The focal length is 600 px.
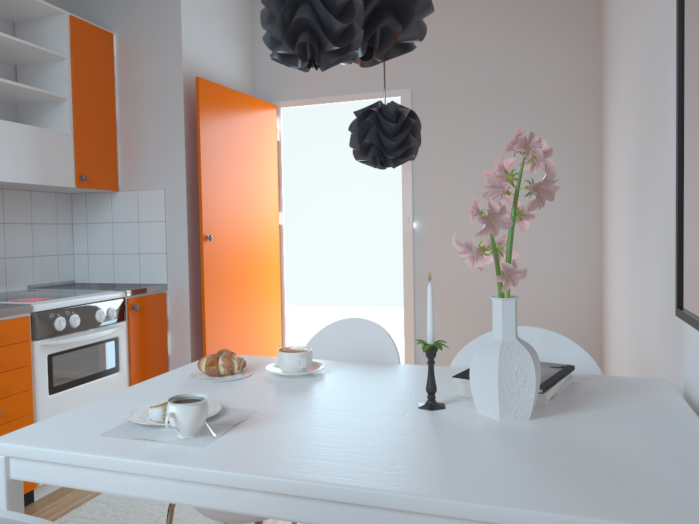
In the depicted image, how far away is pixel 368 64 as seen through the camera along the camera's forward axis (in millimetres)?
1307

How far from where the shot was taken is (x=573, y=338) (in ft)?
12.0

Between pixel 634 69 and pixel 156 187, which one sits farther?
pixel 156 187

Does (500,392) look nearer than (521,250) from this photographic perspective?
Yes

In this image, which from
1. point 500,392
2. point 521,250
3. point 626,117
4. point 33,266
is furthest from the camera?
point 521,250

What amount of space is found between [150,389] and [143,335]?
1909 mm

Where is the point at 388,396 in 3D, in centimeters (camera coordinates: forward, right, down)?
(138, 13, 32)

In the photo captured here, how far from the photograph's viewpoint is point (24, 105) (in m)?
3.32

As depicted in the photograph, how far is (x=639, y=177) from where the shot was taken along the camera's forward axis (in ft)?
6.86

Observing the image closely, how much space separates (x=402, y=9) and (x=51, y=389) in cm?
231

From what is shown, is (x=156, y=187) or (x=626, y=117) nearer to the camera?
(x=626, y=117)

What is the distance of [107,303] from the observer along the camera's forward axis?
119 inches

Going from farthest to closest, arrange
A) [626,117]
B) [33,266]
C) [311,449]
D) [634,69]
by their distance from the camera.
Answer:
[33,266] → [626,117] → [634,69] → [311,449]

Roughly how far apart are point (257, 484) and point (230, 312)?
2.75m

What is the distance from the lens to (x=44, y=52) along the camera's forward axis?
3097 mm

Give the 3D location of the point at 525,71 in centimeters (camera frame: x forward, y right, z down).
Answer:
(368, 118, -111)

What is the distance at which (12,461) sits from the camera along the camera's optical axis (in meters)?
1.12

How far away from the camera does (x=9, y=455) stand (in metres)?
1.11

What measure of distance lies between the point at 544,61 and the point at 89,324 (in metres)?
2.96

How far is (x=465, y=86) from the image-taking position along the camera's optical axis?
380 centimetres

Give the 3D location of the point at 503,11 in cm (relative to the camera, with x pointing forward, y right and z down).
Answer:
(370, 105, -149)

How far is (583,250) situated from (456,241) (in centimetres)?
272

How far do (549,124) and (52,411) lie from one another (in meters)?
3.10
